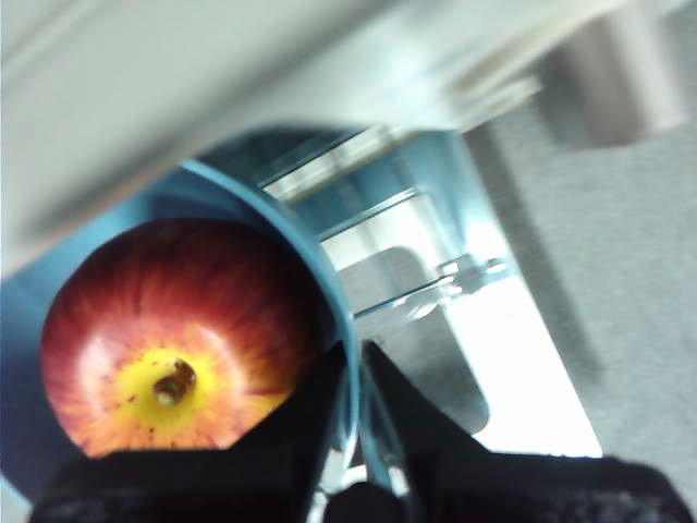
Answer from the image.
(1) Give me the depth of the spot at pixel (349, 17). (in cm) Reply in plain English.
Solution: In this image, the depth of the spot at pixel (349, 17) is roughly 4.4 centimetres.
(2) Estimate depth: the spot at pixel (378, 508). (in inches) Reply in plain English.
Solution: The estimated depth of the spot at pixel (378, 508) from the camera is 2.6 inches.
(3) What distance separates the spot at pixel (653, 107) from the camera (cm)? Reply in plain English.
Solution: Seen from the camera, the spot at pixel (653, 107) lies at a depth of 5.9 centimetres.
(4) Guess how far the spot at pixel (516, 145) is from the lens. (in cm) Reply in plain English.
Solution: In camera coordinates, the spot at pixel (516, 145) has a depth of 22.3 centimetres.
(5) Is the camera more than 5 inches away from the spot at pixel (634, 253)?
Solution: Yes.
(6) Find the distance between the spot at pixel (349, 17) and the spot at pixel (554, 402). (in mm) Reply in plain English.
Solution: The Euclidean distance from the spot at pixel (349, 17) to the spot at pixel (554, 402) measures 190 millimetres.
